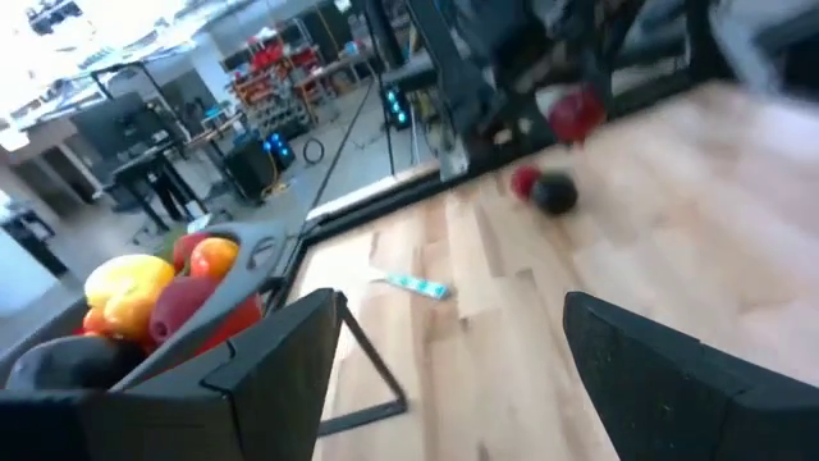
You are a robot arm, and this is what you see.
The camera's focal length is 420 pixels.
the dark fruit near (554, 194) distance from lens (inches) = 19.5
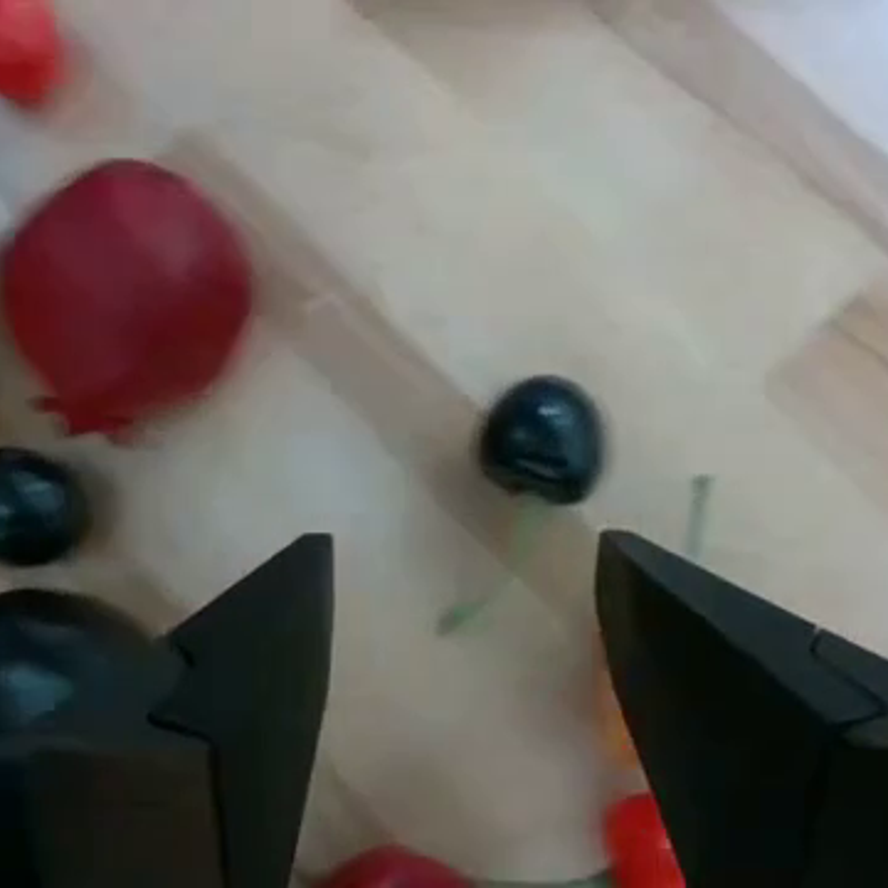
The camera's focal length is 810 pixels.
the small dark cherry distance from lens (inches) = 5.8
